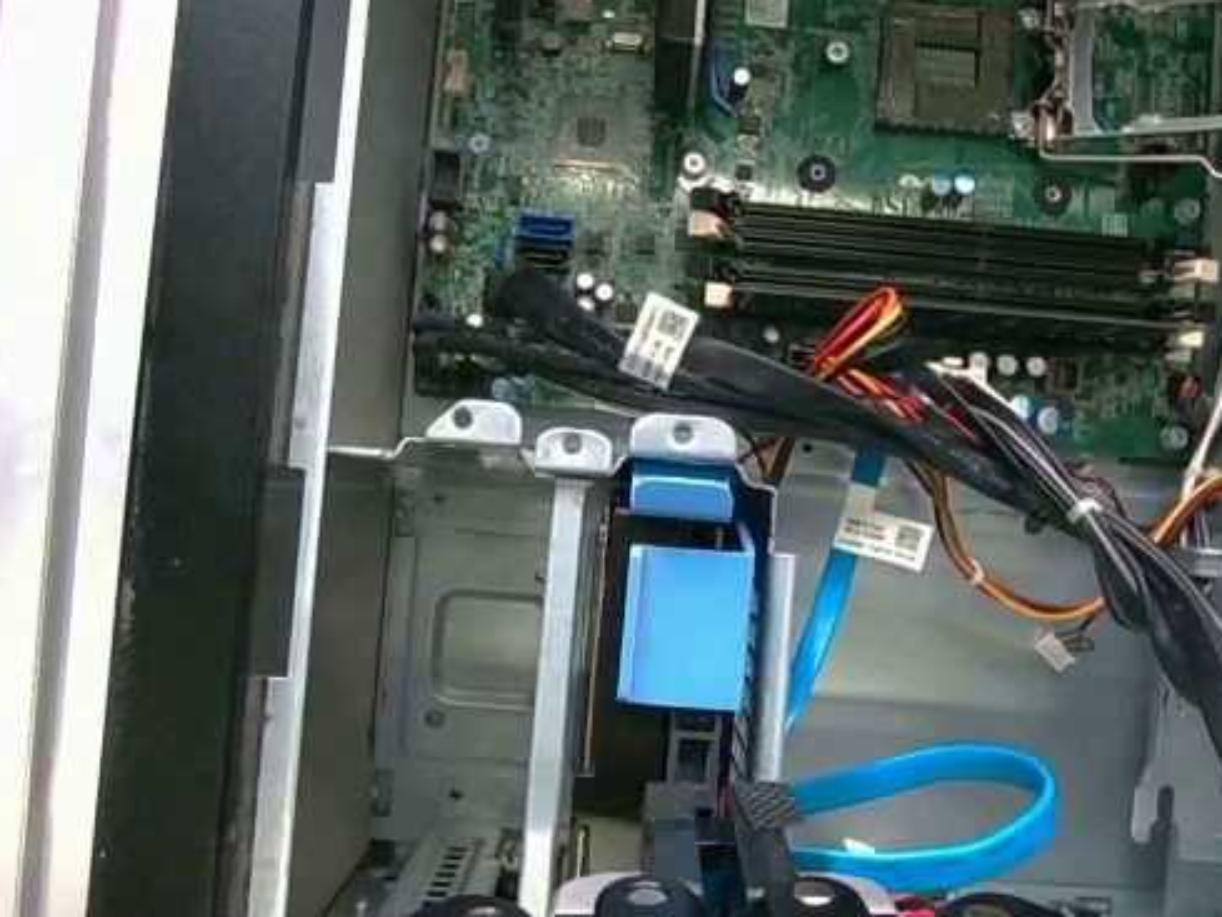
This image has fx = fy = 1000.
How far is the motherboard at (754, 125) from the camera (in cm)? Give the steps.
Actual span ≈ 23.5 cm
Edge pixels: (432, 109), (1193, 149)
Span in pixels = √((1193 - 432)² + (149 - 109)²) = 762 px
Depth = focal length · actual span / span in pixels = 1000 · 23.5 / 762 = 30.8 cm
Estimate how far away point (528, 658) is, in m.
0.32
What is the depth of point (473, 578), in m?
0.32
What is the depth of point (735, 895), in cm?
13.3
